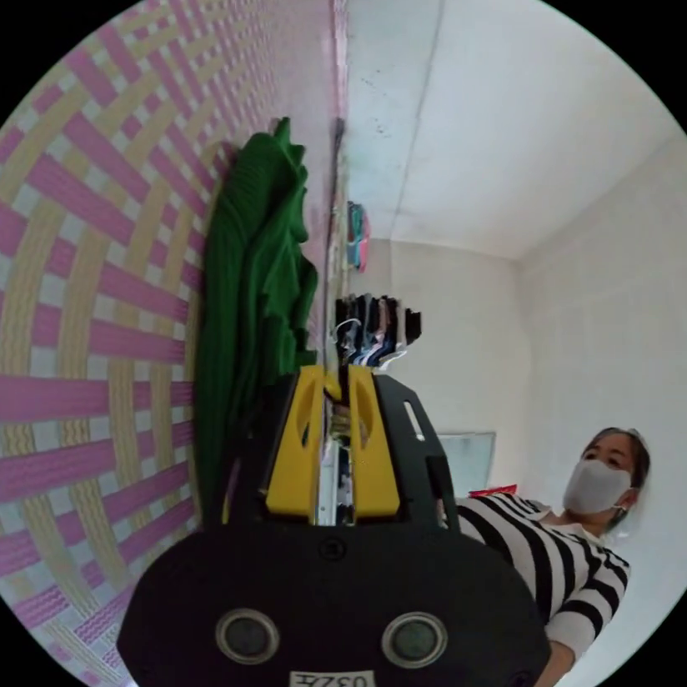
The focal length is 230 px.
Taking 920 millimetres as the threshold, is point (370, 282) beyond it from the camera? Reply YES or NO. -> YES
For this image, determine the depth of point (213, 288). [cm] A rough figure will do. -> Close to 12 centimetres.
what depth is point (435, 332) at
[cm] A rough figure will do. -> Approximately 205 centimetres.
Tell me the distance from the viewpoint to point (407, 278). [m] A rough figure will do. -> Around 2.10 metres.
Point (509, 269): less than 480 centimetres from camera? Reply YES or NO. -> YES
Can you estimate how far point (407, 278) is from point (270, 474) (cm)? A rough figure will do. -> Somewhere around 223 centimetres.
